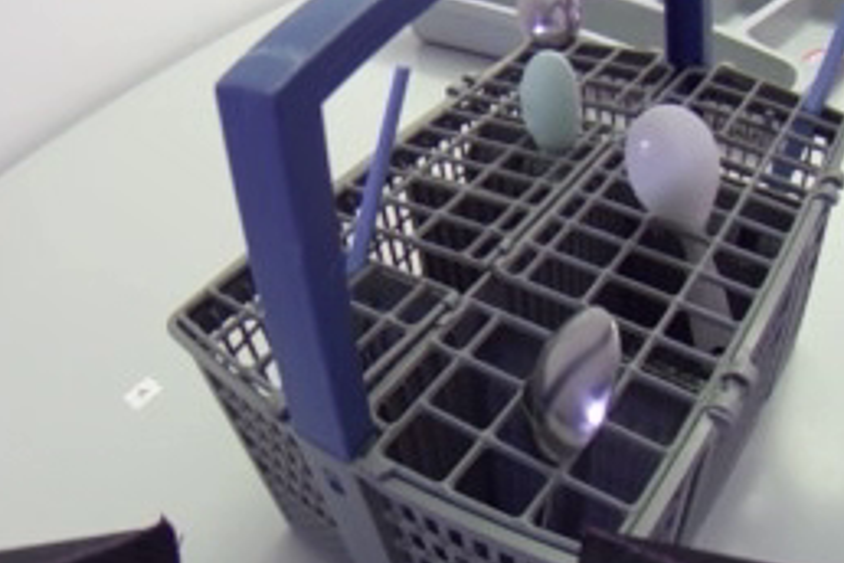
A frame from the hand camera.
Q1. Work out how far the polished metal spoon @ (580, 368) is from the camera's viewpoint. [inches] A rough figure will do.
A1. about 6 inches

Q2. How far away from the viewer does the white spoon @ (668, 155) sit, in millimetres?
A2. about 186 millimetres

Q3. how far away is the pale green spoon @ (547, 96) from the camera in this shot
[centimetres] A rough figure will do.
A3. about 23 centimetres

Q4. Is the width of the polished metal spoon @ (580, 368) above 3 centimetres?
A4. no

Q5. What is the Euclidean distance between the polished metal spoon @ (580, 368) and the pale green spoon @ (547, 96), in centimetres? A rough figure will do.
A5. about 11 centimetres

